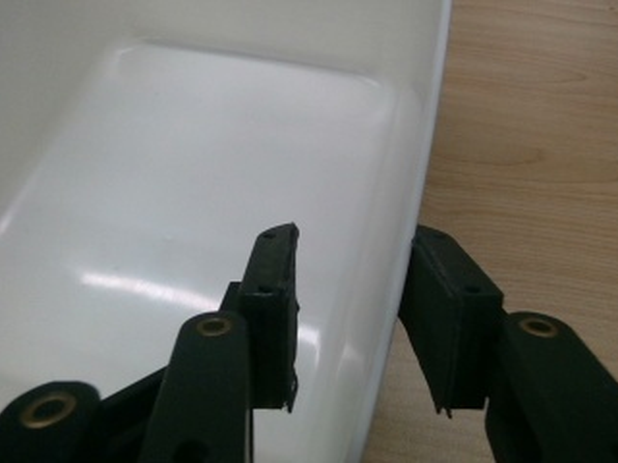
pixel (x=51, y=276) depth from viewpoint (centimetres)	20
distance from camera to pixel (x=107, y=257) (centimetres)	21
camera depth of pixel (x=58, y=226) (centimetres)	21
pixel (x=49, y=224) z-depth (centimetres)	21
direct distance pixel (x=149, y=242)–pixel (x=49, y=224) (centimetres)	5
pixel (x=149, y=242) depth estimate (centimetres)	21
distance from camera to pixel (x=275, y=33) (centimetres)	24
